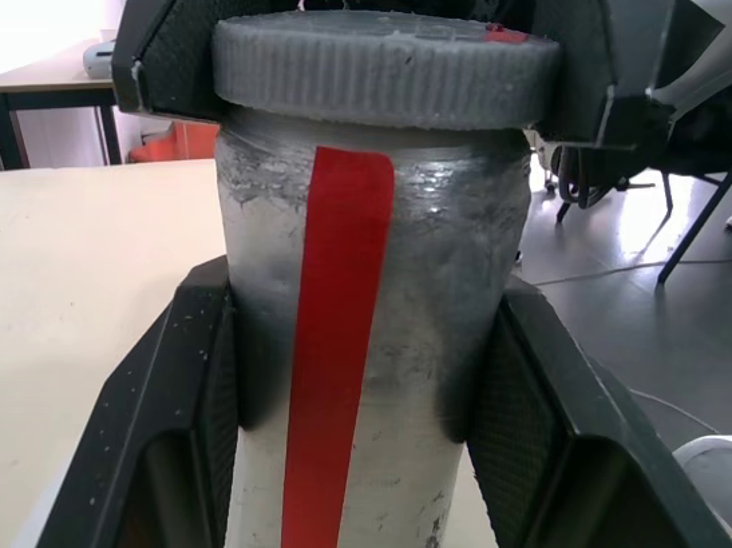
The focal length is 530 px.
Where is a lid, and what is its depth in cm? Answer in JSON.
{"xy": [387, 68], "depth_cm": 5.6}
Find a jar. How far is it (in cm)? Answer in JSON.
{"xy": [367, 357], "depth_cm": 6.9}
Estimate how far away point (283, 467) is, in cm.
8.0
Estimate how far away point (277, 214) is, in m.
0.065
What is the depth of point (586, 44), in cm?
6.0
